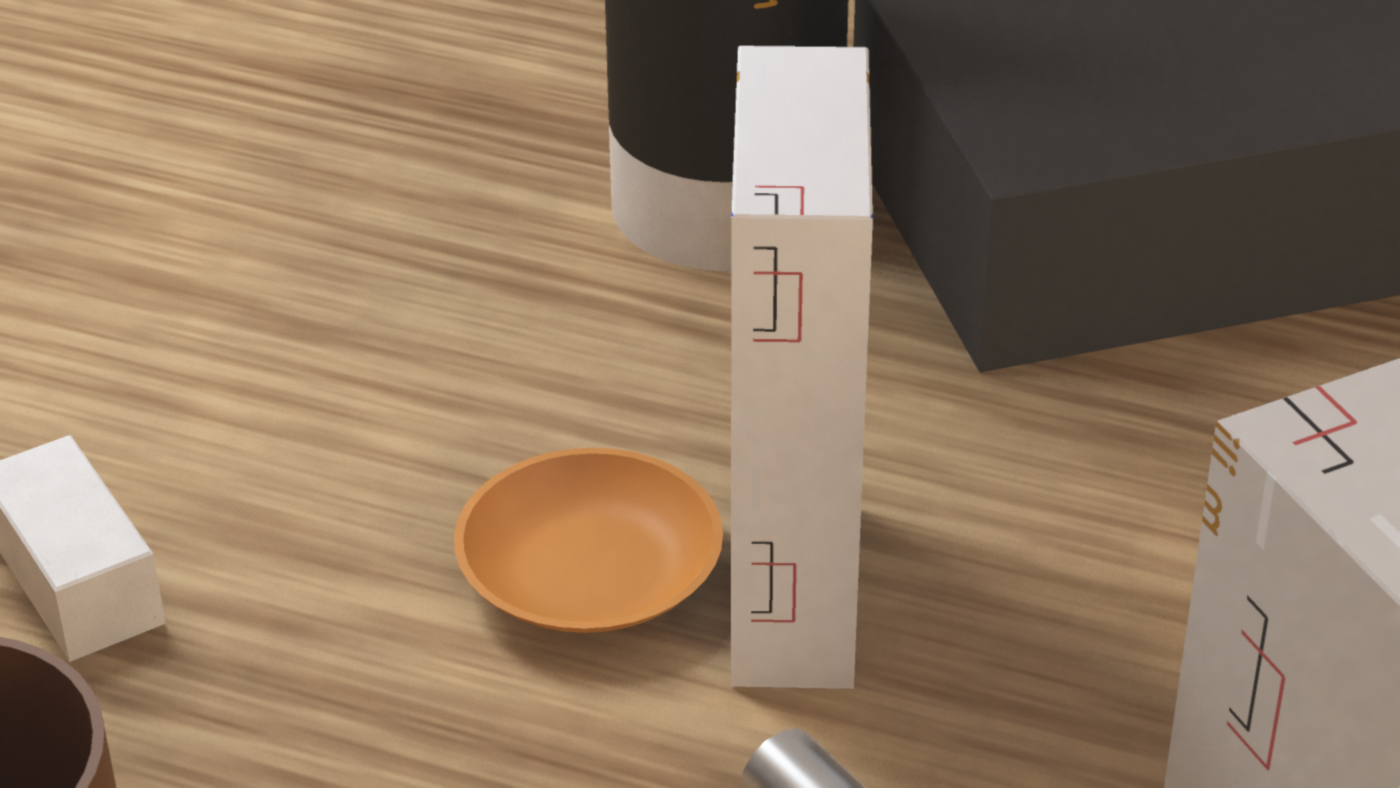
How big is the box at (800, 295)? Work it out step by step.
Real span: about 19.8 cm
Edge pixels: (793, 687), (805, 47)
Span in pixels = sqrt((805 - 793)^2 + (687 - 47)^2) = 640 px
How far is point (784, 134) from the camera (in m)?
0.793
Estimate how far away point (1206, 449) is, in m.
0.964
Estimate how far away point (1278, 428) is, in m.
0.693
